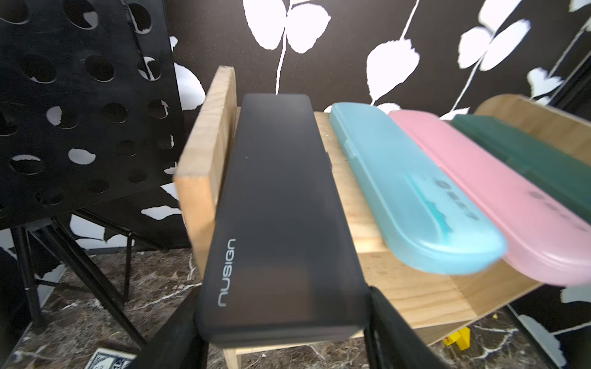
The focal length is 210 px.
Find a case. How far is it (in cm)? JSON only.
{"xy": [440, 235], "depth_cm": 12.4}
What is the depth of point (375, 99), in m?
0.439
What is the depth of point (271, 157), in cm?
13.3
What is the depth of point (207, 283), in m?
0.078
